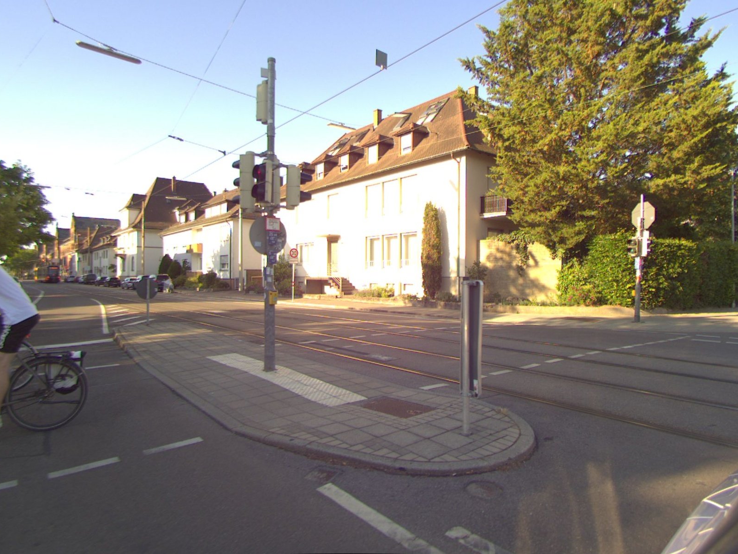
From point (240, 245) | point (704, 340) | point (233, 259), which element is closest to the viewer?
point (704, 340)

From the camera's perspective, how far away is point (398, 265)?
26602 mm

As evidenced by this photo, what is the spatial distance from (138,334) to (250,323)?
3.84m

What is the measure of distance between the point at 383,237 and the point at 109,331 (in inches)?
704

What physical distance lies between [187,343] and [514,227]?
20.4m

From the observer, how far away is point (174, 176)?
75086 mm

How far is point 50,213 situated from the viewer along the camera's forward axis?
1586 inches

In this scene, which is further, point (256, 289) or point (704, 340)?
point (256, 289)

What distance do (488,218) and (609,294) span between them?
23.9ft

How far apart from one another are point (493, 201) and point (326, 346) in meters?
17.6

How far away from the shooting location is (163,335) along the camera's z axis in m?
10.1

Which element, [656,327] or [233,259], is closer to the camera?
[656,327]

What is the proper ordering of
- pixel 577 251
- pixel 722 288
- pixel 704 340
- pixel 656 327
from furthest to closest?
pixel 722 288 > pixel 577 251 > pixel 656 327 > pixel 704 340

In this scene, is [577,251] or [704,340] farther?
[577,251]

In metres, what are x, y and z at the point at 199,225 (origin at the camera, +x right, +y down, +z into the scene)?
(-19.57, -5.73, 51.87)

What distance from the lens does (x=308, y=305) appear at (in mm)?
23471

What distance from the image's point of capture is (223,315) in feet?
54.7

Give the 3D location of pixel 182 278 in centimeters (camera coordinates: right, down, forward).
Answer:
(-2133, 17, 5161)

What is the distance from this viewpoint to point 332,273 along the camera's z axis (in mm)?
31557

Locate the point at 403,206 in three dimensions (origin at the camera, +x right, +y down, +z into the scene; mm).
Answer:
(1987, -3887, 26337)

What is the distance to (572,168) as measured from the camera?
16435mm

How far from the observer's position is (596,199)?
17.8m

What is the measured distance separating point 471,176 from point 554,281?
644cm
